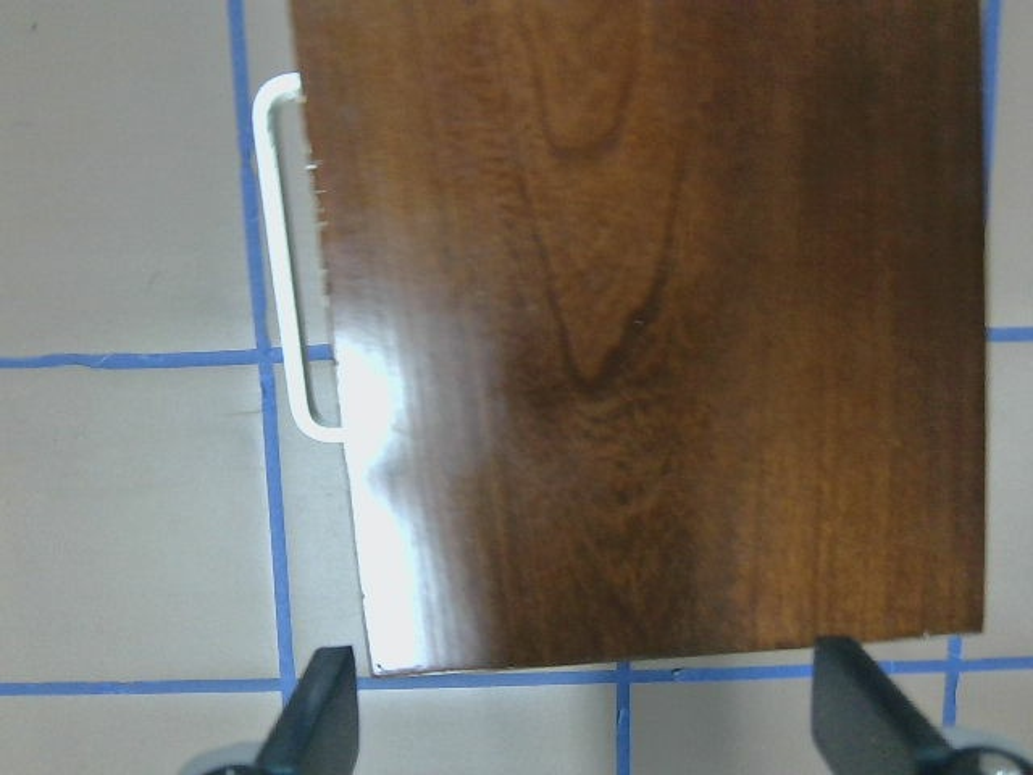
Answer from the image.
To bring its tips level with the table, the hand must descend 358 mm.
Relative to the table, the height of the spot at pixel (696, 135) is 212 mm.
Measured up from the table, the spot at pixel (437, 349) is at 215 mm.
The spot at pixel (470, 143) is 215 mm above the table.
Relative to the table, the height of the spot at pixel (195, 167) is 0 mm.
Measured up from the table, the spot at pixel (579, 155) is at 213 mm.
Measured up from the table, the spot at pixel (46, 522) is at 0 mm.
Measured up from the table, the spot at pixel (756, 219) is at 211 mm.
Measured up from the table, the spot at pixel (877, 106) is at 210 mm.
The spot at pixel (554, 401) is 213 mm above the table.
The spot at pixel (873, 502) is 210 mm above the table.
